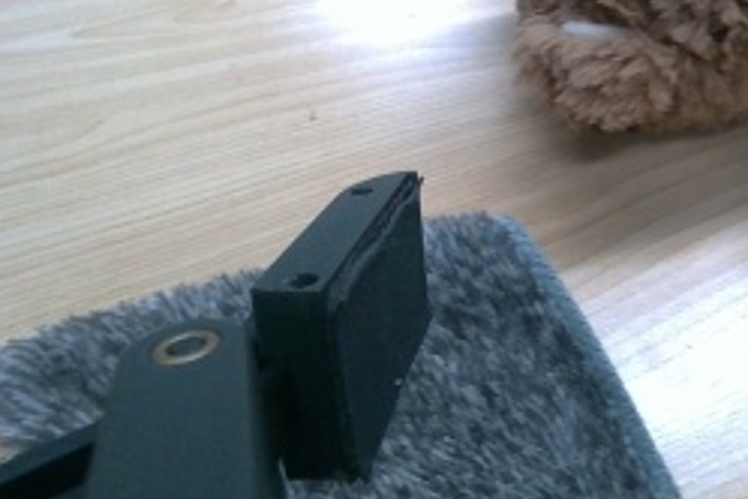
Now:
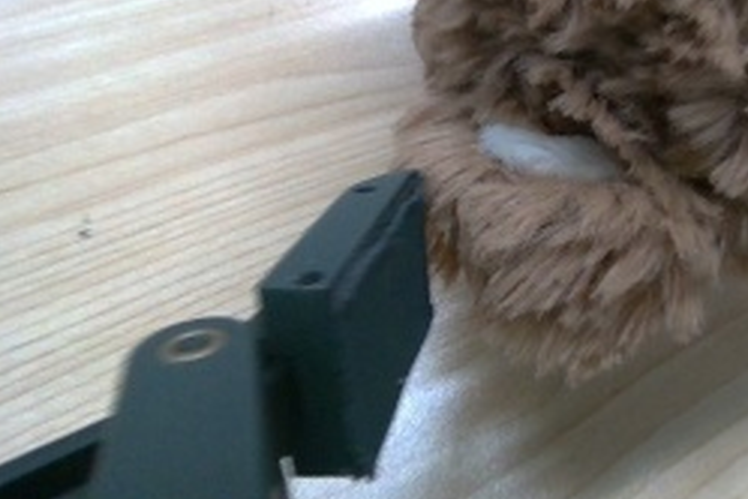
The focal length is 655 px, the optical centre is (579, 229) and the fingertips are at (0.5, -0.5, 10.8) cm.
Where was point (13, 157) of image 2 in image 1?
[269, 79]
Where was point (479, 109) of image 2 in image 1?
[561, 15]
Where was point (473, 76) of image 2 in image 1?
[559, 1]
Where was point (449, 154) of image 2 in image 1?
[546, 33]
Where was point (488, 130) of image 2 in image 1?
[565, 24]
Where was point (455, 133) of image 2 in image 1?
[549, 27]
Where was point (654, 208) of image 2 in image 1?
[644, 45]
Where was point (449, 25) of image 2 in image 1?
out of view
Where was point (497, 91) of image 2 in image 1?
[571, 6]
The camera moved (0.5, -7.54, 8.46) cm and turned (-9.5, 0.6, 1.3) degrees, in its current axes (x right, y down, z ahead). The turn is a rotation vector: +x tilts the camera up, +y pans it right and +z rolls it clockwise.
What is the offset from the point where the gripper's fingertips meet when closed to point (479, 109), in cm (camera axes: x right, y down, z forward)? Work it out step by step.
Same point in image 1: (561, 15)
Lens distortion: small
Corrected for the turn = (561, 15) rotated by (9.5, -0.6, -1.3) degrees = (546, -113)
Parallax in y = -113 - 109 = -222 px
Pixels from centre = -113 - 229 = -342 px
Depth = (focal length * move down - pixels from centre * move ahead) / parallax = (655 * (-7.54) - (-342) * 8.46) / (-222) = (-4938.7 - (-2893.32)) / (-222) = -2045.38 / (-222) = 9.2 cm
Right of the camera = (x - centre x) * depth / focal length = (479 - 579) * 9.2 / 655 = -1.4 cm
Down from the camera = (y - centre y) * depth / focal length = (109 - 229) * 9.2 / 655 = -1.7 cm
Offset = (right, down, depth) - fingertips = (-1.4, -1.7, 9.2) - (0.5, -0.5, 10.8) = (-1.9, -1.2, -1.6) cm
Would closing now pinch that exact spot? maybe
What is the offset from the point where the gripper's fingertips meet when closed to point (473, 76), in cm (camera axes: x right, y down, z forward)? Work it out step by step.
Same point in image 1: (559, 1)
Lens distortion: small
Corrected for the turn = (559, 1) rotated by (9.5, -0.6, -1.3) degrees = (543, -129)
Parallax in y = -129 - 76 = -205 px
Pixels from centre = -129 - 229 = -358 px
Depth = (focal length * move down - pixels from centre * move ahead) / parallax = (655 * (-7.54) - (-358) * 8.46) / (-205) = (-4938.7 - (-3028.68)) / (-205) = -1910.02 / (-205) = 9.3 cm
Right of the camera = (x - centre x) * depth / focal length = (473 - 579) * 9.3 / 655 = -1.5 cm
Down from the camera = (y - centre y) * depth / focal length = (76 - 229) * 9.3 / 655 = -2.2 cm
Offset = (right, down, depth) - fingertips = (-1.5, -2.2, 9.3) - (0.5, -0.5, 10.8) = (-2.0, -1.7, -1.5) cm
Would closing now pinch that exact spot? no
